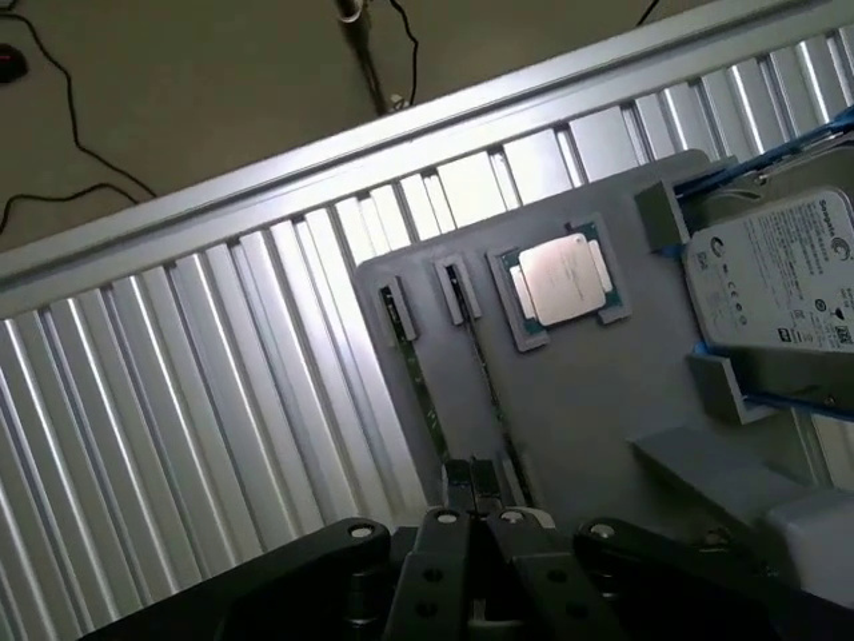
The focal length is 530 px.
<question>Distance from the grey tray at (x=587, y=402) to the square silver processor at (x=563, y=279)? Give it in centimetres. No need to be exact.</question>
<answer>7 cm</answer>
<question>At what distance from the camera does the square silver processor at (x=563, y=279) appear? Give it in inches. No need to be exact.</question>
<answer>11 in</answer>
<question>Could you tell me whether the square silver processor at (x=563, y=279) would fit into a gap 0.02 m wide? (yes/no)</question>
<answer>no</answer>
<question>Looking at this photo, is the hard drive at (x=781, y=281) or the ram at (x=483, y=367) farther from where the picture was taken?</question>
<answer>the ram</answer>
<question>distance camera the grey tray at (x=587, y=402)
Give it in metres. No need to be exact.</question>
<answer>0.29 m</answer>
